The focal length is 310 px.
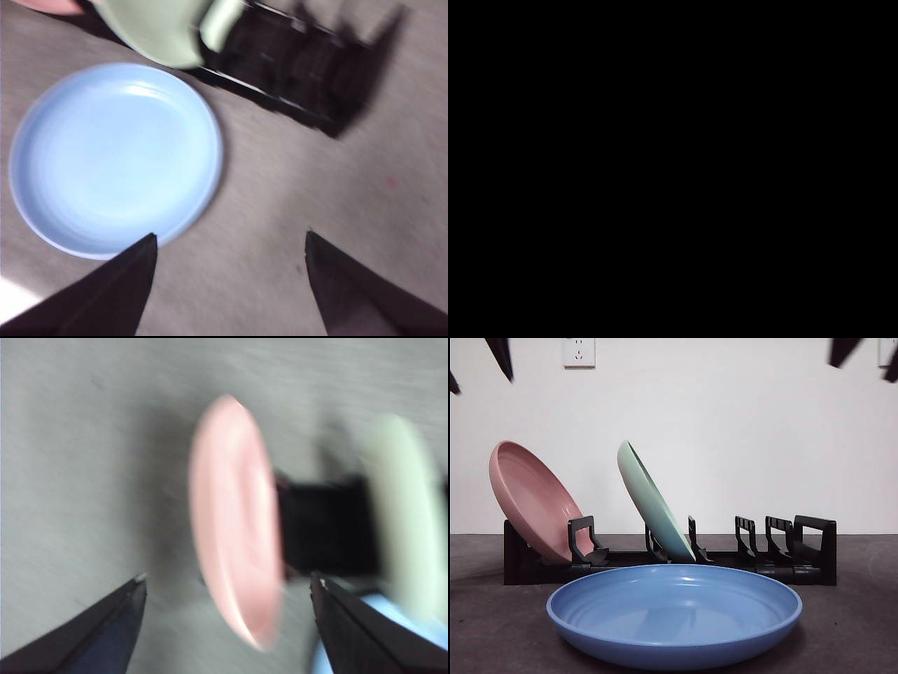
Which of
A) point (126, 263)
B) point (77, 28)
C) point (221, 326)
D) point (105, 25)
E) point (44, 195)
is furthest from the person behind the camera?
point (77, 28)

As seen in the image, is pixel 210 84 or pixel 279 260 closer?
pixel 279 260

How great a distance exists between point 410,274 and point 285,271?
0.390 ft

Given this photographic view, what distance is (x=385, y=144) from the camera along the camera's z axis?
1.120 feet

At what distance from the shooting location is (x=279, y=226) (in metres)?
0.316

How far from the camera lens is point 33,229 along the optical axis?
0.287 meters

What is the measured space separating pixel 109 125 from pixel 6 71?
146mm

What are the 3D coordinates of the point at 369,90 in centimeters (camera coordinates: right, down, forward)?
(11.9, -6.6, 27.1)

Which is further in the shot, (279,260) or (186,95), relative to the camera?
(186,95)

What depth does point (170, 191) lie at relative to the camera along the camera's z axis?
319 mm

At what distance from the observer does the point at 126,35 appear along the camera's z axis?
27.1cm

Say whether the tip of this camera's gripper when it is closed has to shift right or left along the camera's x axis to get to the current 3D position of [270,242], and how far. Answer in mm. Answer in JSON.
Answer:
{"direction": "right", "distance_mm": 39}

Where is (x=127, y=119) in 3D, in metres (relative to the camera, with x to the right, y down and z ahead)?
(-0.111, -0.052, 0.345)

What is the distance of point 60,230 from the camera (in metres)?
0.296

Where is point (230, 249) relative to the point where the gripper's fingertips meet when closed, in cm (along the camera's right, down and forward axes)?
(-0.1, 5.1, 18.6)

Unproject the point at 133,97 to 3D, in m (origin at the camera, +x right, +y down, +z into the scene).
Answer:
(-0.107, -0.078, 0.351)

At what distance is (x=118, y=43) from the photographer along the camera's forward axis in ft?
1.235

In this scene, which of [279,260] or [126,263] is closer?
[126,263]

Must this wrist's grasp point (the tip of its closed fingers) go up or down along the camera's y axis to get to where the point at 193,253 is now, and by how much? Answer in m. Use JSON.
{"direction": "down", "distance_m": 0.055}

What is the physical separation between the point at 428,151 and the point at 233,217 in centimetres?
22.1

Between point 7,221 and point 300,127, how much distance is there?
316 millimetres

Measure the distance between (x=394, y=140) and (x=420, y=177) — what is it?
4.5 cm

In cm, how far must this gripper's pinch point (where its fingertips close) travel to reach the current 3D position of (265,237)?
19.7

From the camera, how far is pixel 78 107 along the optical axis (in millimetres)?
349

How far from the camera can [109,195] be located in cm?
31.8

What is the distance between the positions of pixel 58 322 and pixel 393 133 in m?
0.358

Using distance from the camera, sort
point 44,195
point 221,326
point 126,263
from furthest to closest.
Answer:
point 44,195
point 221,326
point 126,263
